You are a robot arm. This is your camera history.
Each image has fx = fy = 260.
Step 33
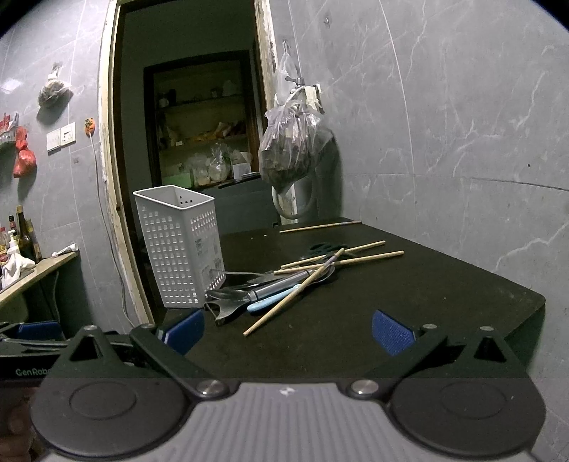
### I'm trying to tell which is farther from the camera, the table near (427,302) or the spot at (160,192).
The spot at (160,192) is further away.

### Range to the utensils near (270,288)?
Around 14.3 inches.

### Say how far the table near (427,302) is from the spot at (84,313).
That's roughly 53.6 inches.

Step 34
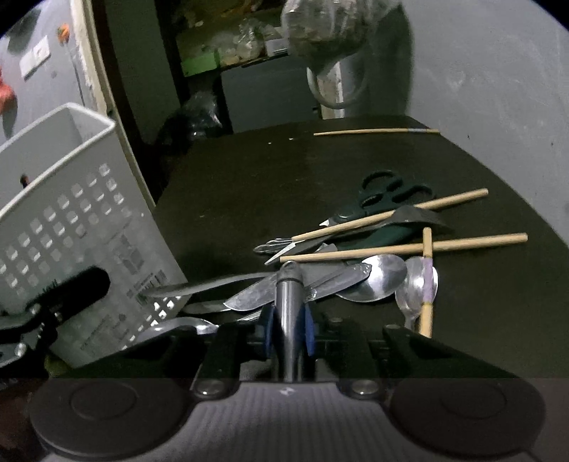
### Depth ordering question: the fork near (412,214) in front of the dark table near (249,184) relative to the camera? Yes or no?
yes

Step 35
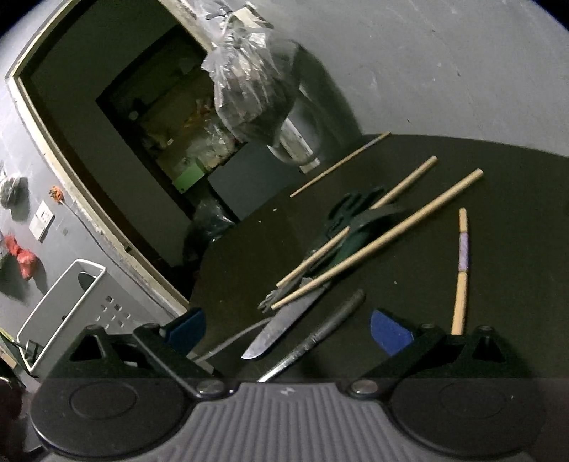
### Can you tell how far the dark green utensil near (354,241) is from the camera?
I'd estimate 9.6 inches.

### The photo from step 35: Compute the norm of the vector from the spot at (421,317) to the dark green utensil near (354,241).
4.3 inches

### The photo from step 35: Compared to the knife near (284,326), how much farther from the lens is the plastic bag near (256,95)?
Depth difference is 10.3 inches.

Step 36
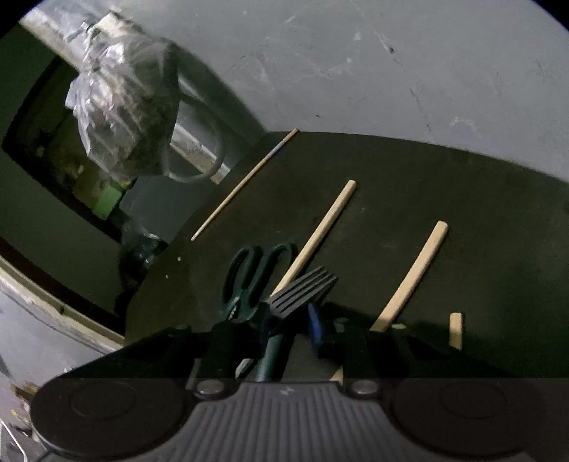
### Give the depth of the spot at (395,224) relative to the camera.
About 6.7 inches.

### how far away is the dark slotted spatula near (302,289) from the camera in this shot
About 6.0 inches from the camera.

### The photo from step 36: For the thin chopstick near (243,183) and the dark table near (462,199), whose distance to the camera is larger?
The thin chopstick is further away.

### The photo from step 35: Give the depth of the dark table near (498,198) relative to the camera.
6.6 inches.

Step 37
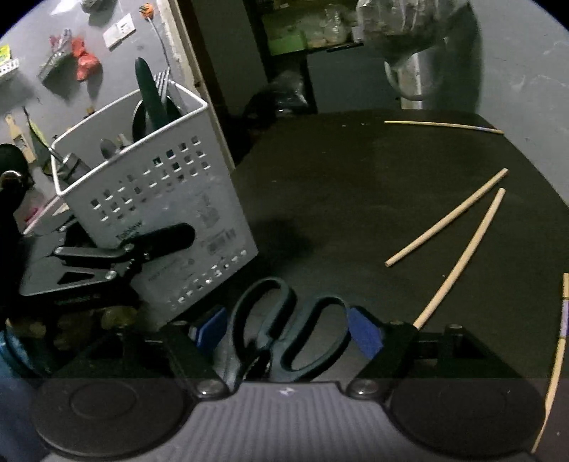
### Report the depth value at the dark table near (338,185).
About 12.2 inches from the camera.

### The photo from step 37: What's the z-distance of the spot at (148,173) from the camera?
I'd estimate 6.0 inches.

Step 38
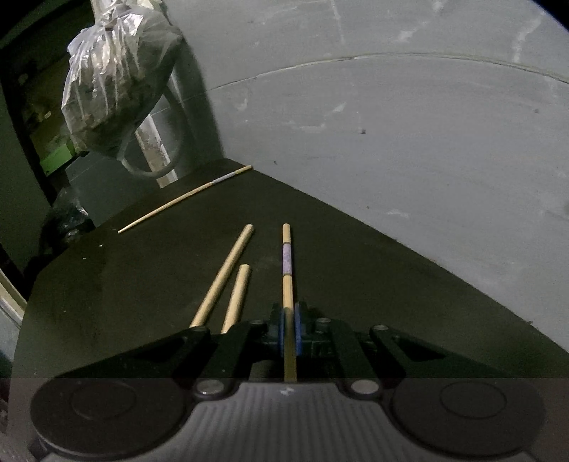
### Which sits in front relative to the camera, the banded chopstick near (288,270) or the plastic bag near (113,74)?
The banded chopstick, by the look of it.

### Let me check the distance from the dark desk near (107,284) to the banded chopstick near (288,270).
Looks like 9.3 inches.

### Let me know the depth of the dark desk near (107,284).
That's 10.6 inches.

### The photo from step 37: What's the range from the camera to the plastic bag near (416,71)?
About 23.4 inches.

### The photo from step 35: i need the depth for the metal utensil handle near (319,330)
Maybe 7.6 inches.

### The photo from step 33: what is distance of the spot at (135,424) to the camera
It's roughly 1.5 inches from the lens.

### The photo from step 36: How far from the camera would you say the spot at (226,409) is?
Looks like 1.9 inches.

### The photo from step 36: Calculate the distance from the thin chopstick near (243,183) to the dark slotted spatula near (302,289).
They're about 11.1 inches apart.

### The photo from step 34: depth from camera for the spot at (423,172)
About 12.0 inches from the camera.

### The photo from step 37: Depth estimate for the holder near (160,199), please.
Around 6.5 inches.

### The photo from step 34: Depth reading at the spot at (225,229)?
The spot at (225,229) sits about 10.7 inches away.

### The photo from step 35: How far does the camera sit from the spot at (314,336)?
7.6 inches, roughly.

